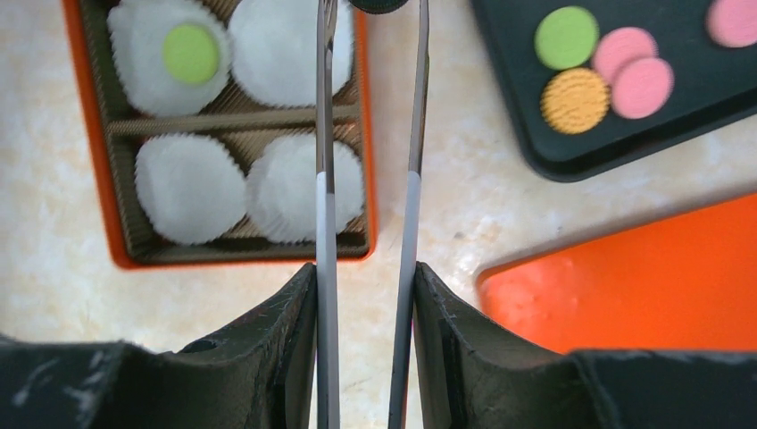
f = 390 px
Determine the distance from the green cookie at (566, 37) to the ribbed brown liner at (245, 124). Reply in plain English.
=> A string stretched from the green cookie at (566, 37) to the ribbed brown liner at (245, 124) would measure 24.9 centimeters.
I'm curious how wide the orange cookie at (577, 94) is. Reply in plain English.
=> To fit around the orange cookie at (577, 94), the fingers should spread 5.2 centimeters.
